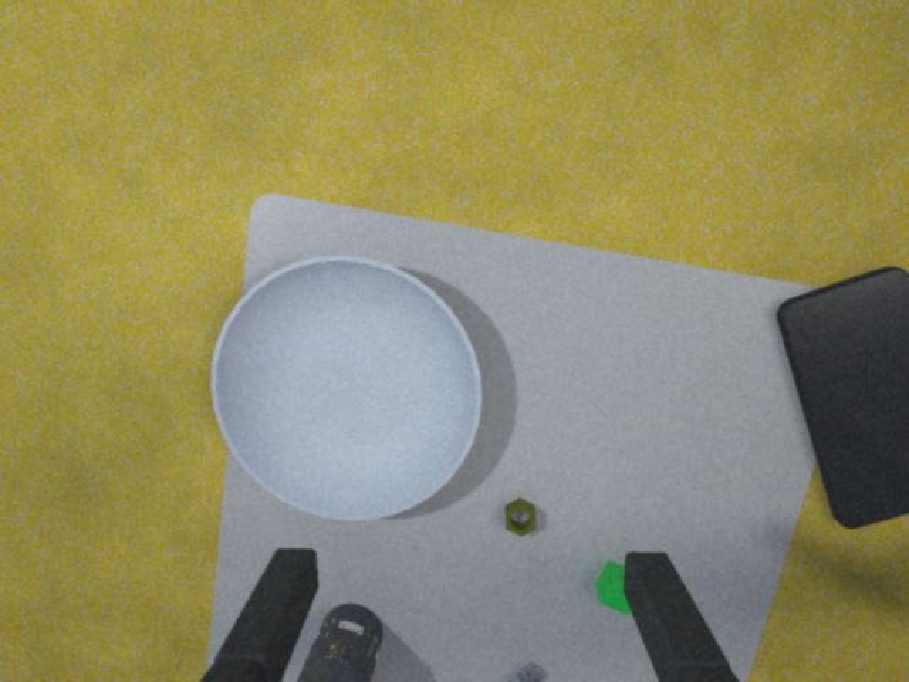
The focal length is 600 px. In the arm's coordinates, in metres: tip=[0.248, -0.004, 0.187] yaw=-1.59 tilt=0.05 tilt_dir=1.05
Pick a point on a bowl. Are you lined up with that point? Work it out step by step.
Bowl: at (345, 388)
Spot straight below the gripper: (488, 347)
Error right in the image: about -0.089 m
Error up in the image: about -0.027 m
Image right, in the arm's axes = (cos(yaw), sin(yaw)) = (cos(-1.59), sin(-1.59)) = (-0.019, -1.000)
Image up, in the arm's axes = (-sin(yaw), cos(yaw)) = (1.000, -0.019)
Move = error right * image right + error up * image up = -0.089 * (-0.019, -1.000) + (-0.027) * (1.000, -0.019) = (-0.025, 0.090) m
New position = tip + move = (0.248, -0.004) + (-0.025, 0.090) = (0.223, 0.086) m
Distance to move = sqrt((-0.025)^2 + 0.090^2) = 0.093 m
Lined up (within 0.02 m)? 0.093 >= 0.02, so no
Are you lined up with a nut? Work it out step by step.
Nut: at (526, 524)
Spot straight below the gripper: (488, 347)
Error right in the image: about 0.024 m
Error up in the image: about -0.114 m
Image right, in the arm's axes = (cos(yaw), sin(yaw)) = (cos(-1.59), sin(-1.59)) = (-0.019, -1.000)
Image up, in the arm's axes = (-sin(yaw), cos(yaw)) = (1.000, -0.019)
Move = error right * image right + error up * image up = 0.024 * (-0.019, -1.000) + (-0.114) * (1.000, -0.019) = (-0.114, -0.022) m
New position = tip + move = (0.248, -0.004) + (-0.114, -0.022) = (0.134, -0.026) m
Distance to move = sqrt((-0.114)^2 + (-0.022)^2) = 0.116 m
Lined up (within 0.02 m)? 0.116 >= 0.02, so no
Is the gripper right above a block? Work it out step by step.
Block: at (612, 587)
Spot straight below the gripper: (488, 347)
Error right in the image: about 0.078 m
Error up in the image: about -0.146 m
Image right, in the arm's axes = (cos(yaw), sin(yaw)) = (cos(-1.59), sin(-1.59)) = (-0.019, -1.000)
Image up, in the arm's axes = (-sin(yaw), cos(yaw)) = (1.000, -0.019)
Move = error right * image right + error up * image up = 0.078 * (-0.019, -1.000) + (-0.146) * (1.000, -0.019) = (-0.147, -0.075) m
New position = tip + move = (0.248, -0.004) + (-0.147, -0.075) = (0.101, -0.079) m
Distance to move = sqrt((-0.147)^2 + (-0.075)^2) = 0.165 m
Lined up (within 0.02 m)? 0.165 >= 0.02, so no
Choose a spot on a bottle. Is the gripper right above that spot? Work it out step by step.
Bottle: at (344, 647)
Spot straight below the gripper: (488, 347)
Error right in the image: about -0.086 m
Error up in the image: about -0.180 m
Image right, in the arm's axes = (cos(yaw), sin(yaw)) = (cos(-1.59), sin(-1.59)) = (-0.019, -1.000)
Image up, in the arm's axes = (-sin(yaw), cos(yaw)) = (1.000, -0.019)
Move = error right * image right + error up * image up = -0.086 * (-0.019, -1.000) + (-0.180) * (1.000, -0.019) = (-0.178, 0.089) m
New position = tip + move = (0.248, -0.004) + (-0.178, 0.089) = (0.070, 0.085) m
Distance to move = sqrt((-0.178)^2 + 0.089^2) = 0.199 m
Lined up (within 0.02 m)? 0.199 >= 0.02, so no
